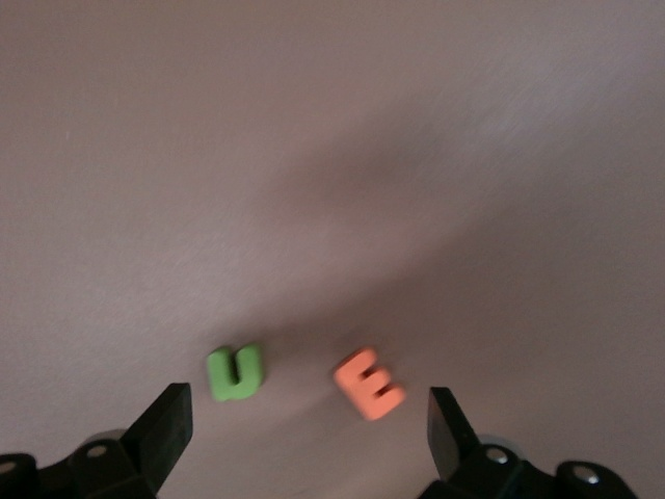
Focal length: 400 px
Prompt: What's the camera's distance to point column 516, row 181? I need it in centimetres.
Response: 20.7

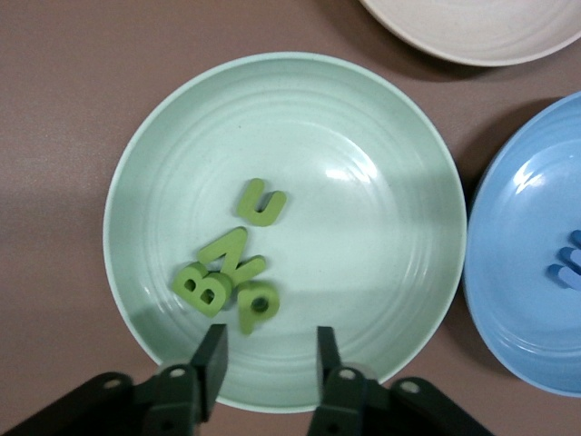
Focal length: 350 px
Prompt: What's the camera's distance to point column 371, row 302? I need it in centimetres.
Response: 22.3

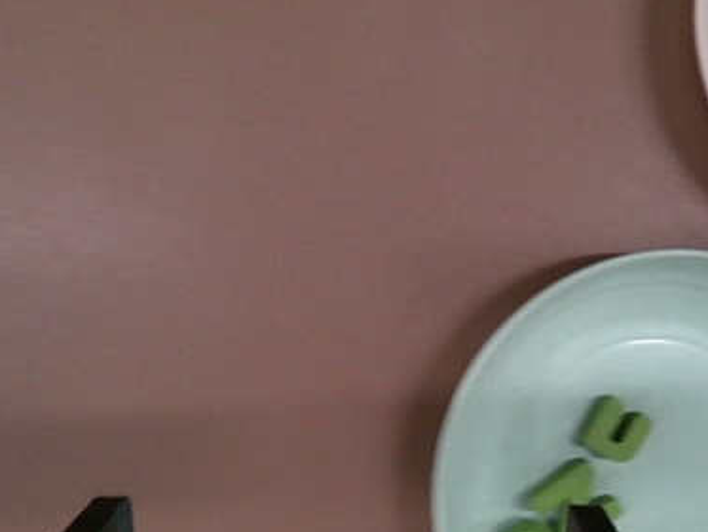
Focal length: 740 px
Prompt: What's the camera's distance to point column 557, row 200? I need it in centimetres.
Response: 31.6

